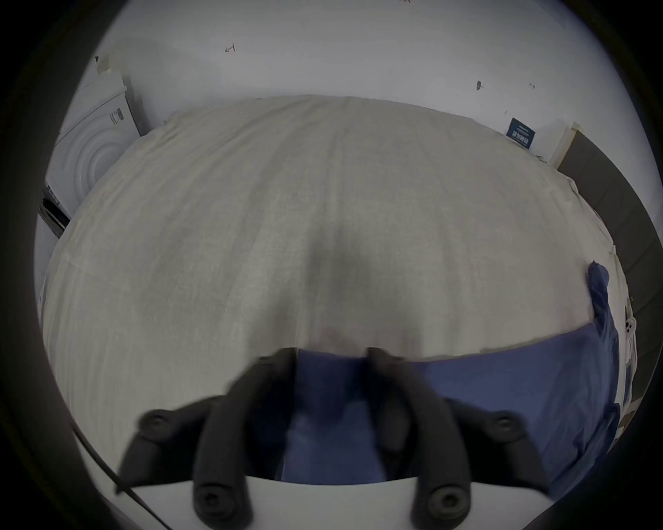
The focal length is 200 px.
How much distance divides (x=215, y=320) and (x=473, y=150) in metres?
0.506

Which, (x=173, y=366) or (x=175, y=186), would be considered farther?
(x=175, y=186)

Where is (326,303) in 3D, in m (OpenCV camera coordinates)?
(-0.004, 0.025, 0.126)

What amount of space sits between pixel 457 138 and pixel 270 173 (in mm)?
420

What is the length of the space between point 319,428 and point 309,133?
35.7 centimetres

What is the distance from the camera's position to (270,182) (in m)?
0.191

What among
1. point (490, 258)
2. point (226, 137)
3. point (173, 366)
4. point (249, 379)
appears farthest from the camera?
point (226, 137)

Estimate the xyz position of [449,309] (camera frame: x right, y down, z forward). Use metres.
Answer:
(0.086, 0.032, 0.125)

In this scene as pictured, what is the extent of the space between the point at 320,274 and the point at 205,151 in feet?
1.029

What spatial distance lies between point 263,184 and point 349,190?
0.300ft

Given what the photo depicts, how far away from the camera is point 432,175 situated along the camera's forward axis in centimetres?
21.2

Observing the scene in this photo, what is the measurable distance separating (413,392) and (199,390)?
0.419 ft

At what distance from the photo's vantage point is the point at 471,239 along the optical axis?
16.0 centimetres

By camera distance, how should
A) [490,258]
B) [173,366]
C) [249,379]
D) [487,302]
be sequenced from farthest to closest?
[490,258] → [487,302] → [173,366] → [249,379]

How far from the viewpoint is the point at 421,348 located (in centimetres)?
11.2

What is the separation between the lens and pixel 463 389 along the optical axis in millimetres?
101

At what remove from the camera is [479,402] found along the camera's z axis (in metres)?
0.094

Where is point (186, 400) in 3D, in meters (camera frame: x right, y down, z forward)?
(-0.099, 0.092, 0.087)

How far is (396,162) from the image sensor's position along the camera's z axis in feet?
0.729

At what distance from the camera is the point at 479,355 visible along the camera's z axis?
109mm

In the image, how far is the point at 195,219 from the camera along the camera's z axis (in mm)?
165

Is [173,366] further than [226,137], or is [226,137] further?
[226,137]

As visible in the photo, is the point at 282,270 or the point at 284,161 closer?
the point at 282,270
